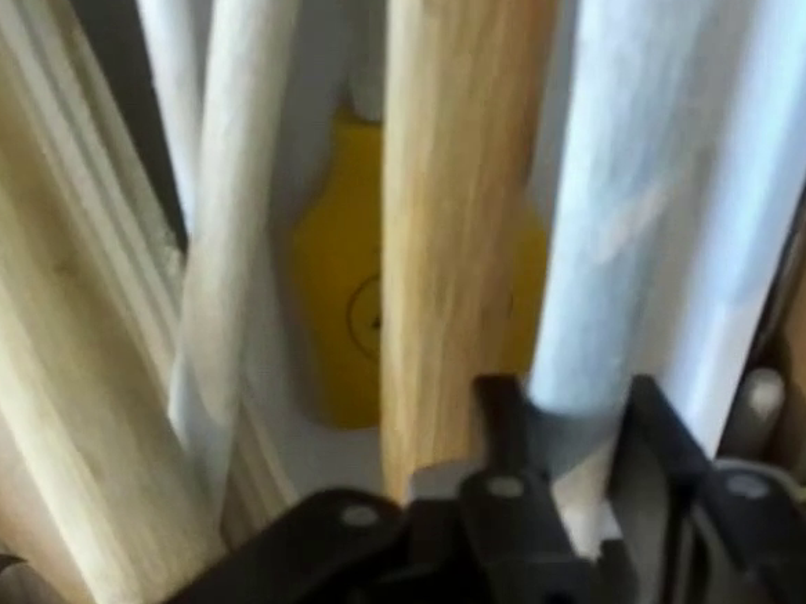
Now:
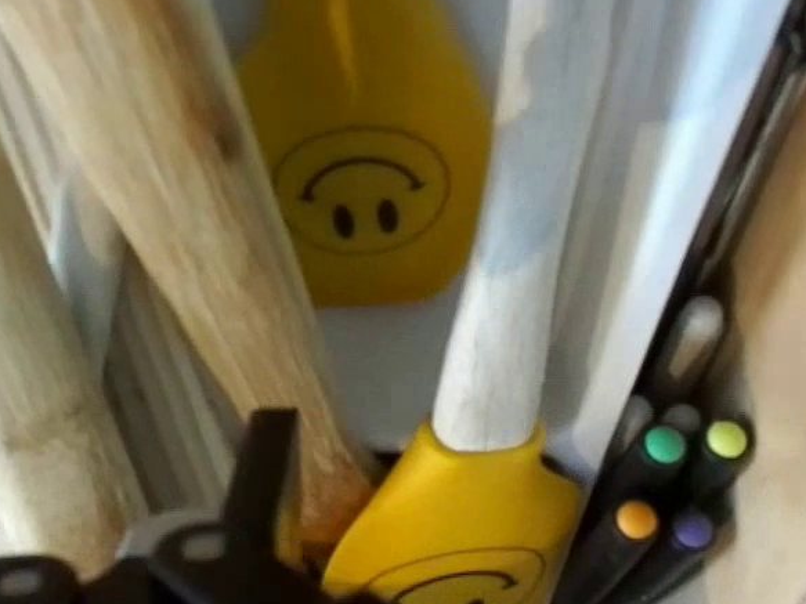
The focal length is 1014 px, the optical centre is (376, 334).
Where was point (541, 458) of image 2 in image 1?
hidden
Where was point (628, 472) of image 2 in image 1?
hidden
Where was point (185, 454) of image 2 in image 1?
hidden
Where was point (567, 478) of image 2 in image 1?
hidden
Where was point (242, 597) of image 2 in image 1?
on the gripper
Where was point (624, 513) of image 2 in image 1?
hidden
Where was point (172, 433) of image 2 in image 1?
hidden
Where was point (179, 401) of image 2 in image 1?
hidden
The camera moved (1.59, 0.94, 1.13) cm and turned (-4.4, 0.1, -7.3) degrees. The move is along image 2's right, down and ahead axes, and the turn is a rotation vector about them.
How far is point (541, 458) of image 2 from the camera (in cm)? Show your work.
In image 1: hidden, so can't triangulate
Depth by eye ≈ 21.5 cm
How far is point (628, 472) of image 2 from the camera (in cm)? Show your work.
In image 1: hidden, so can't triangulate
Depth by eye ≈ 21.9 cm
